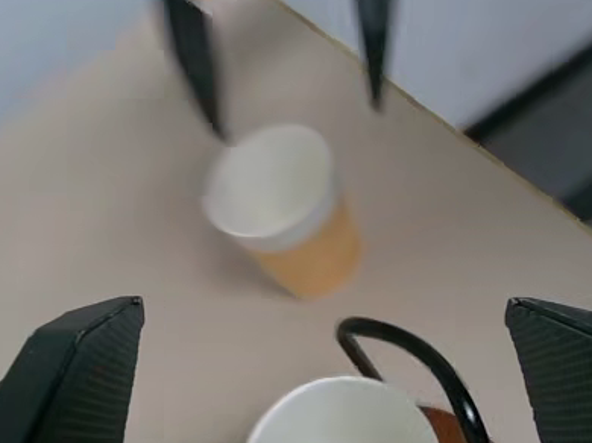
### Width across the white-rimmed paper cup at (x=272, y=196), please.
6.3cm

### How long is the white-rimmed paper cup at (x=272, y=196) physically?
9.7cm

